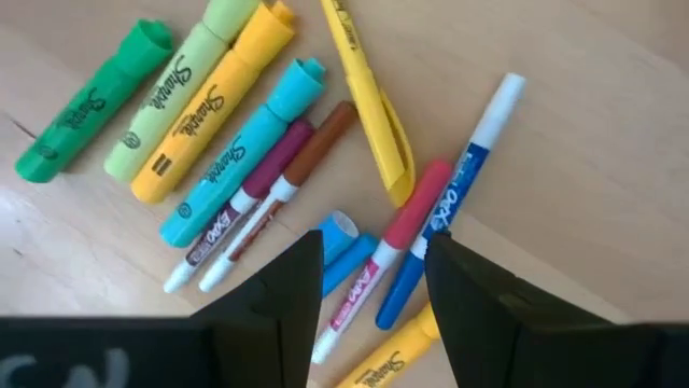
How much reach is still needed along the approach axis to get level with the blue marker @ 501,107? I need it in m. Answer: The forward distance from the fingertips along the gripper's axis to the blue marker @ 501,107 is 0.064 m.
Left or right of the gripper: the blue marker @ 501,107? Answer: To line up with the blue marker @ 501,107, the gripper must shift right.
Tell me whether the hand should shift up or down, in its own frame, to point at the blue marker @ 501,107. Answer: In the gripper's own frame, the vertical direction toward the blue marker @ 501,107 is up.
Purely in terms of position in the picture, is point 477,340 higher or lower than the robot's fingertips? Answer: Point 477,340 is lower in the picture.
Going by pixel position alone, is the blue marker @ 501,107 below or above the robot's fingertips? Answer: In the camera image, the blue marker @ 501,107 is above the robot's fingertips.
